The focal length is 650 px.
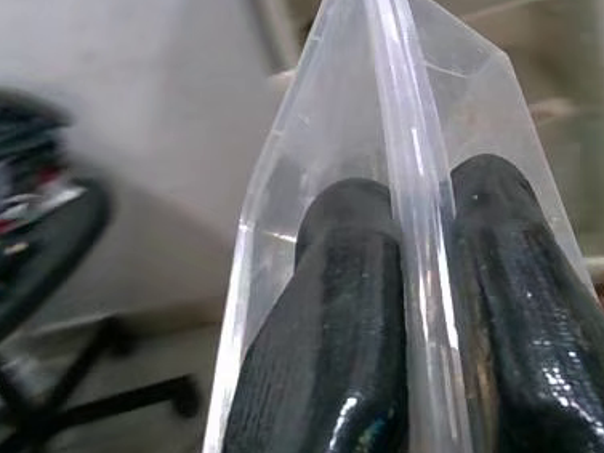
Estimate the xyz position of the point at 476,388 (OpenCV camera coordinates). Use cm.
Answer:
(1.8, 1.7, 6.8)

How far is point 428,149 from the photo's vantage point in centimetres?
9.0

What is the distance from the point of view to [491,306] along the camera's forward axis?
66 millimetres

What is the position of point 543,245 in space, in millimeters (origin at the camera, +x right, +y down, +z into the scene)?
(27, 2, 70)

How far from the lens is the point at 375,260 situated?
0.072 meters

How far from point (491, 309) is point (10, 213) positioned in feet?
3.654

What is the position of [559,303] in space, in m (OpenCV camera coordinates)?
(0.026, 0.008, 0.063)

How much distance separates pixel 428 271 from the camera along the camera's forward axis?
0.247ft

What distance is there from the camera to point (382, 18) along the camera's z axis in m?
0.109

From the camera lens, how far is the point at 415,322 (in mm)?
72

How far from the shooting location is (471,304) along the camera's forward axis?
0.070m

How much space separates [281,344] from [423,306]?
17 millimetres

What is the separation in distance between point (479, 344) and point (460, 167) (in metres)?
0.032

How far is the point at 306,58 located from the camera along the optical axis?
0.488ft

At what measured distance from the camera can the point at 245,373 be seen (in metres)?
0.067
